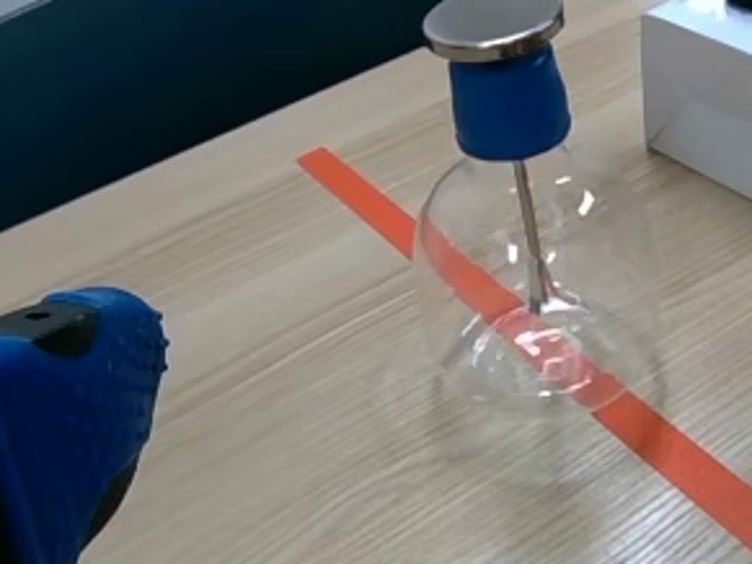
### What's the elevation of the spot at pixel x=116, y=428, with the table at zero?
Relative to the table, the height of the spot at pixel x=116, y=428 is 21.9 cm.

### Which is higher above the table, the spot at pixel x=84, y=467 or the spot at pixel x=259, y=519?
Of the spot at pixel x=84, y=467 and the spot at pixel x=259, y=519, the spot at pixel x=84, y=467 is higher.

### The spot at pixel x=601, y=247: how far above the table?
Measured up from the table, the spot at pixel x=601, y=247 is at 6.9 cm.

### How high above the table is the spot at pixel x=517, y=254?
Measured up from the table, the spot at pixel x=517, y=254 is at 7.4 cm.

